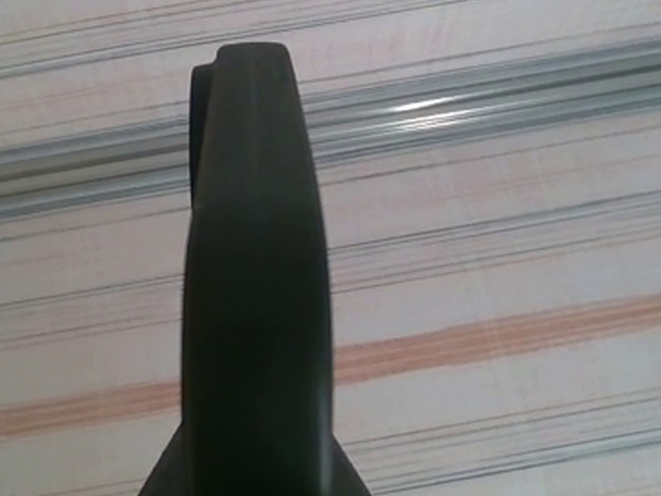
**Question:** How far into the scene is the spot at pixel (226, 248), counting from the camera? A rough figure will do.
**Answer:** 0.07 m

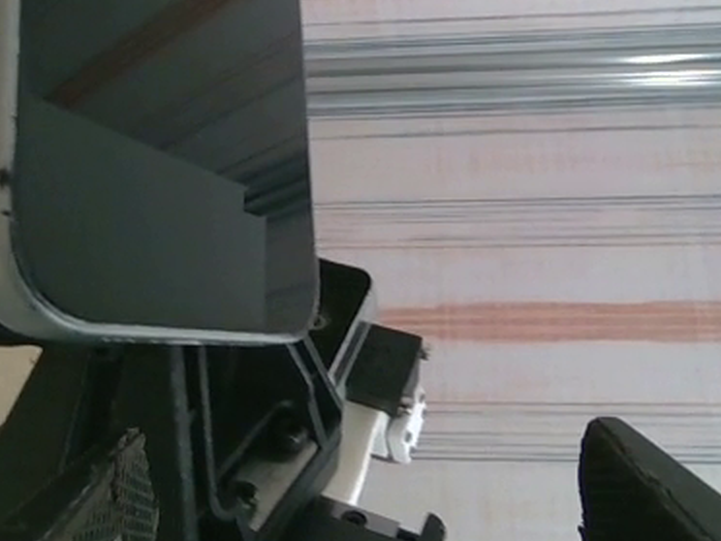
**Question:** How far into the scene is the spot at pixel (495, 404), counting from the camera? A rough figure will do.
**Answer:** 0.68 m

